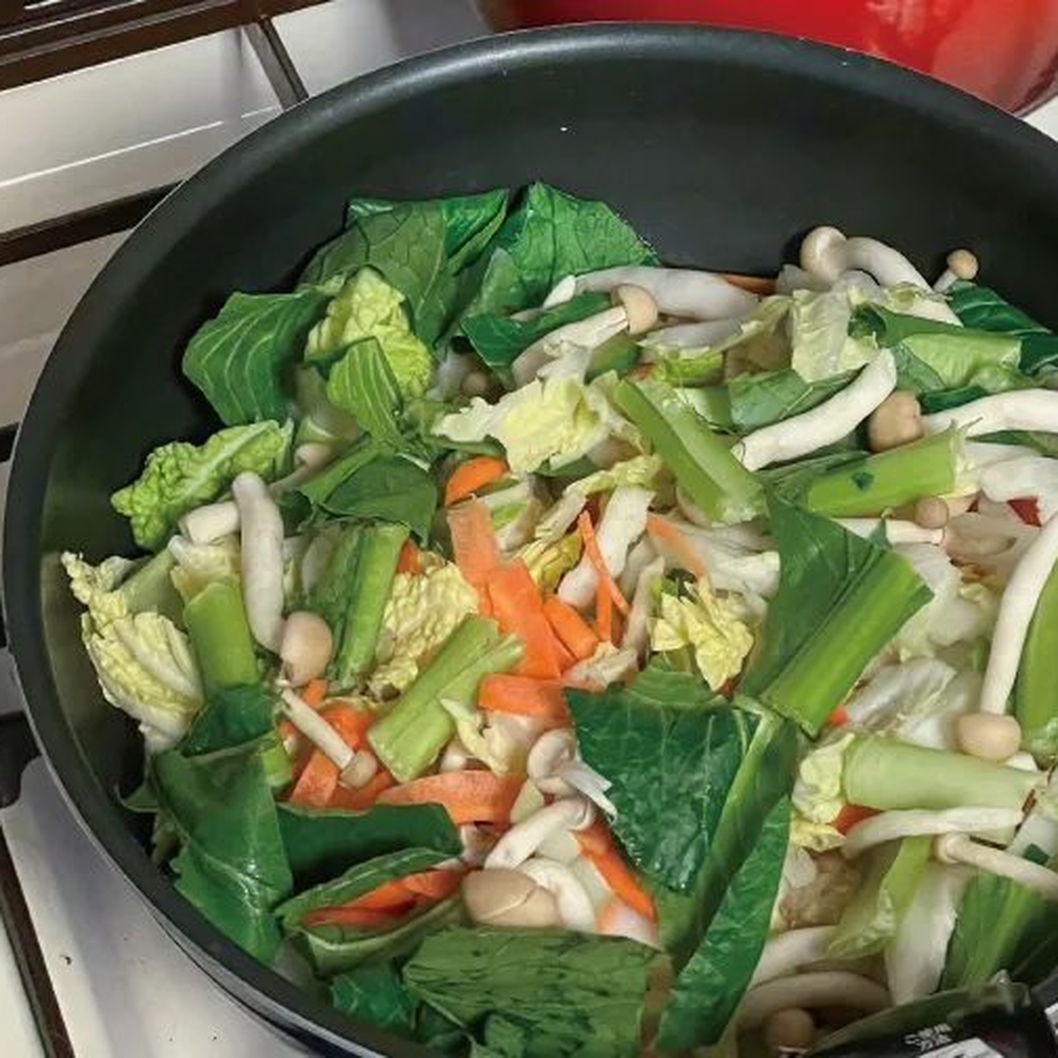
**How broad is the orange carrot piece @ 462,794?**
0.012 metres

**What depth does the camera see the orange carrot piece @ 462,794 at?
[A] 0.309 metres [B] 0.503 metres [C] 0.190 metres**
[B]

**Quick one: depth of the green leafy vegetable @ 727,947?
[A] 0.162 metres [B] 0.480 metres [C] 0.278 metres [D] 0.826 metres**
[B]

